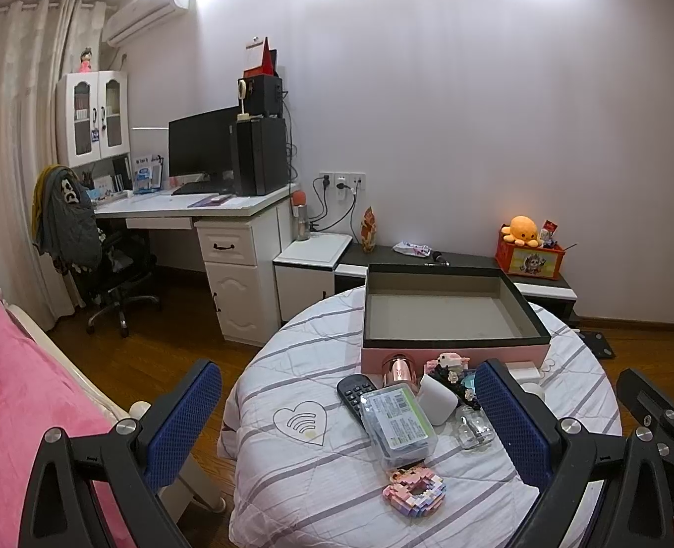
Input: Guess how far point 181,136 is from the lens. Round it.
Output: 1.5m
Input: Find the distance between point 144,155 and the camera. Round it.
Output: 1.8m
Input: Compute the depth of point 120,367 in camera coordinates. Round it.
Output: 1.3m
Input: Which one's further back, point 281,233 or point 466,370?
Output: point 281,233
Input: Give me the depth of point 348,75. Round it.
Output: 1.3m
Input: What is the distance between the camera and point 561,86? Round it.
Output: 1.0m
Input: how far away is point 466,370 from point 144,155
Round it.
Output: 2.4m
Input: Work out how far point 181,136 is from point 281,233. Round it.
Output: 0.9m
